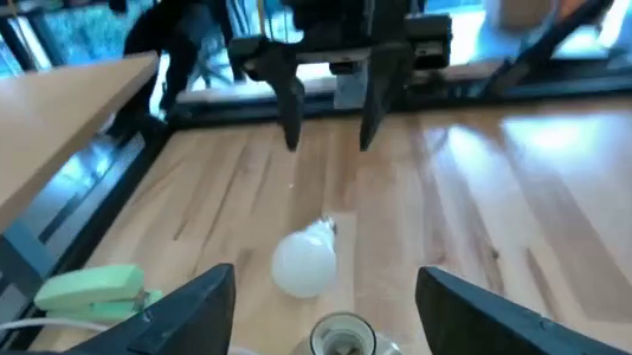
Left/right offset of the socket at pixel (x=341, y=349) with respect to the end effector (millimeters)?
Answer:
Right 27 mm
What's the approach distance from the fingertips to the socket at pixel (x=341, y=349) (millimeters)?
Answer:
Approx. 95 mm
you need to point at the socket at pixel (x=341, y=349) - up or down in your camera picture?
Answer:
Down
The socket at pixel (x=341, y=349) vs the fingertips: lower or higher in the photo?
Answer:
Lower
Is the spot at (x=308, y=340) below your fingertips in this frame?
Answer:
Yes
